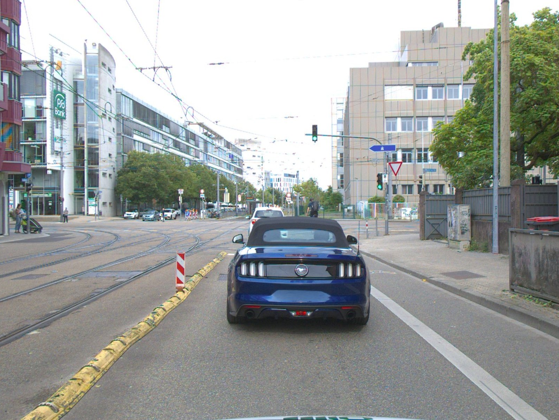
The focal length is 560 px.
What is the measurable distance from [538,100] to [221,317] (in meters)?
20.7

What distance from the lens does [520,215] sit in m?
14.7

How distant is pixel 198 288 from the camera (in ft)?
34.6

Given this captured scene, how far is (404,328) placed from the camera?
24.0ft

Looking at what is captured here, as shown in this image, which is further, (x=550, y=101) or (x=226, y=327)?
(x=550, y=101)

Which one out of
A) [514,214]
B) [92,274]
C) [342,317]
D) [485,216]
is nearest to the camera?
[342,317]

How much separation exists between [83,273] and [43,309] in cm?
506

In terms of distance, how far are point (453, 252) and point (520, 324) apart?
978 cm

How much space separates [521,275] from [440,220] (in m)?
14.5

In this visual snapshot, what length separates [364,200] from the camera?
76.5 meters

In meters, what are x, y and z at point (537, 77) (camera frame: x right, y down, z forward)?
(11.31, -5.50, 24.29)

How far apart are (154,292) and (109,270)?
443cm

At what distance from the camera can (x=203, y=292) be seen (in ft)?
34.1

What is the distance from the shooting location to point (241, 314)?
6588mm

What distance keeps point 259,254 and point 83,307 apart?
10.8ft

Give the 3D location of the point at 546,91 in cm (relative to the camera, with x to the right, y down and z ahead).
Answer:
(1145, -484, 2382)

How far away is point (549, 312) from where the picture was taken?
7.69 metres

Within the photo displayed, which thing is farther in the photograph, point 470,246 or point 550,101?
point 550,101

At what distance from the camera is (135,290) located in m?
10.7

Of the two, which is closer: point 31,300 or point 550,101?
point 31,300

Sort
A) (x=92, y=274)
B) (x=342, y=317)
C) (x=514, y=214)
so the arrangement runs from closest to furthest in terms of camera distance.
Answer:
(x=342, y=317)
(x=92, y=274)
(x=514, y=214)

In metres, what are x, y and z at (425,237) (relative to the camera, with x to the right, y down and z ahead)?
(6.06, 1.07, 23.25)

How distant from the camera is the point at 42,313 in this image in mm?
8300
